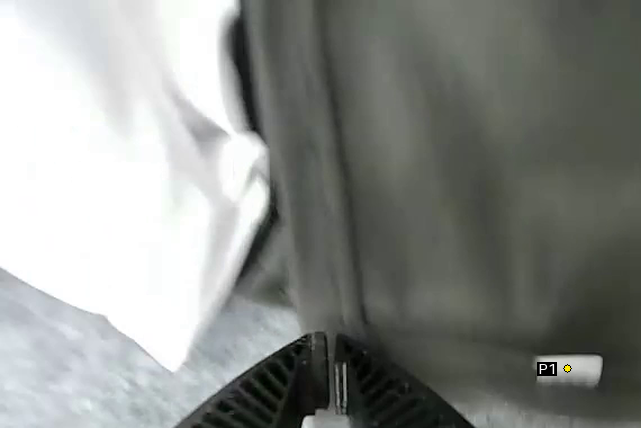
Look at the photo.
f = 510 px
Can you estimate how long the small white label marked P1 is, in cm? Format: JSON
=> {"estimate_cm": 1.7}
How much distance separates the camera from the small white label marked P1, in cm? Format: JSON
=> {"estimate_cm": 13.9}
